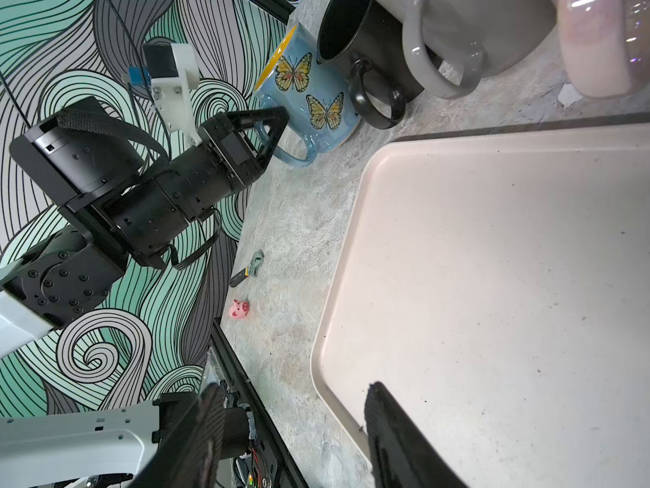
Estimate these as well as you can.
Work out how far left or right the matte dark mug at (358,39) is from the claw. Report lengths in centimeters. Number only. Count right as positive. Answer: 6
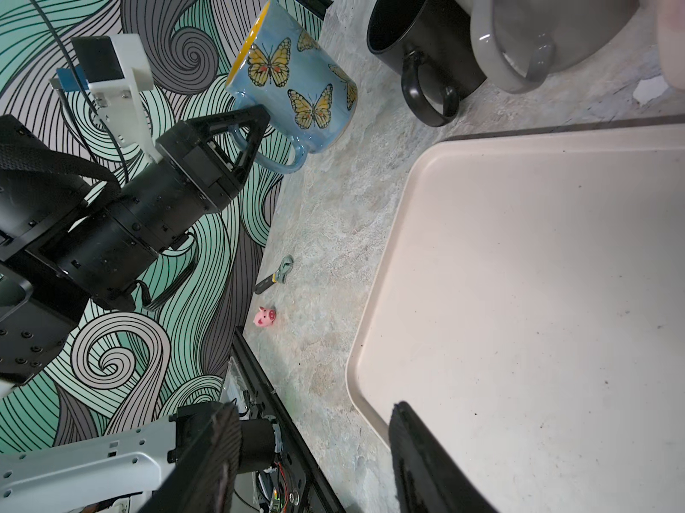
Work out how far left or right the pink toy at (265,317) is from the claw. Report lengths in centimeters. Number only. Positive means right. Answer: -8
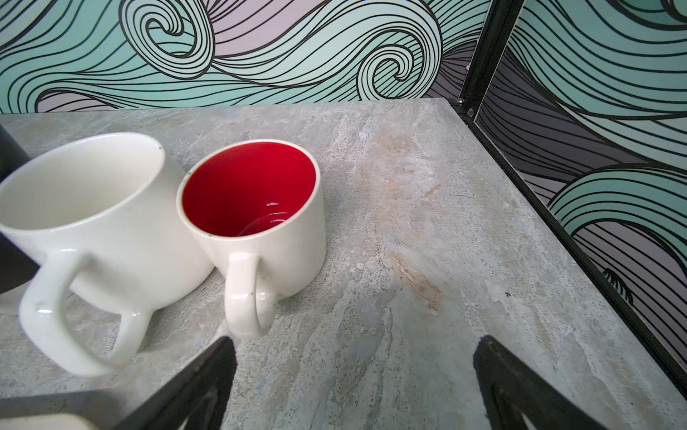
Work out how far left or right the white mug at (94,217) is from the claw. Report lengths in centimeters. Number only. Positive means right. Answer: -13
